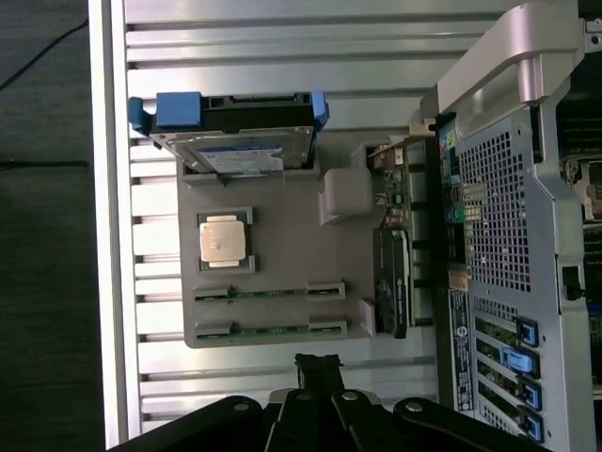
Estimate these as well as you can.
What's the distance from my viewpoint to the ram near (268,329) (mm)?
365 mm
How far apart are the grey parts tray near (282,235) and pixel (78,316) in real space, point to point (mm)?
1109 mm
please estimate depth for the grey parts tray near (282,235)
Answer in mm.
372 mm
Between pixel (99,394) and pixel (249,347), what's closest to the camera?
pixel (249,347)
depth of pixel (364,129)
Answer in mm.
384 mm
